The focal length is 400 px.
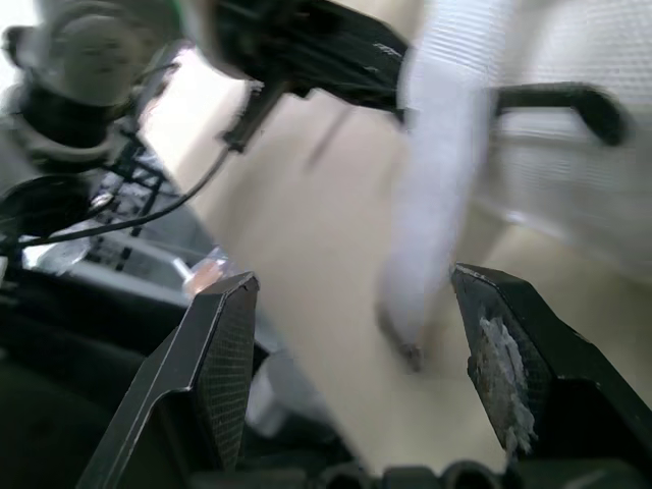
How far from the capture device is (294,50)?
162 millimetres

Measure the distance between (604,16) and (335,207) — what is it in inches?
5.68

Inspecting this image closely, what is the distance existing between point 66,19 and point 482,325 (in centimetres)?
23.0

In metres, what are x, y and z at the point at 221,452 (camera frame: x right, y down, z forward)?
(-0.018, 0.034, 0.067)

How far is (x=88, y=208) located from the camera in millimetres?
300

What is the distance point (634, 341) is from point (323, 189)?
0.526 ft

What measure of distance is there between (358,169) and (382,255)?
0.186ft

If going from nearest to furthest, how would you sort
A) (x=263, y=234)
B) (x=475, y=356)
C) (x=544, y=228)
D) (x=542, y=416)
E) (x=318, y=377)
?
(x=542, y=416)
(x=475, y=356)
(x=544, y=228)
(x=318, y=377)
(x=263, y=234)

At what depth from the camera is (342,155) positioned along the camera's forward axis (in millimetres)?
223

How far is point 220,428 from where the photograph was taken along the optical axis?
6.8 cm

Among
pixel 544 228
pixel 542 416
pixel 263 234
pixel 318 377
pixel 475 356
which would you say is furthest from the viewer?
pixel 263 234

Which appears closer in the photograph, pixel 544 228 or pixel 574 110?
pixel 574 110

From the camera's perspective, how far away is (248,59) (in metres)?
0.173

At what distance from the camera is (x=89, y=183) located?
0.292m

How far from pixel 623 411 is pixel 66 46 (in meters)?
0.258

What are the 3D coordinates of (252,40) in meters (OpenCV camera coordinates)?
(-0.030, -0.085, 0.160)

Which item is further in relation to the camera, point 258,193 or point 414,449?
point 258,193

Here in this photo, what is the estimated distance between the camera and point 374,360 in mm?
157

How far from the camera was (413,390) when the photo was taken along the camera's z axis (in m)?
0.141

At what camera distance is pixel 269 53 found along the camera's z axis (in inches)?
6.60

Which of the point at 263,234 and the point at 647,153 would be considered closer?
the point at 647,153

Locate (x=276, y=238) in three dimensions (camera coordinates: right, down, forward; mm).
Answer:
(-29, -6, 238)

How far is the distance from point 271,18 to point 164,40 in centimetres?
9.3
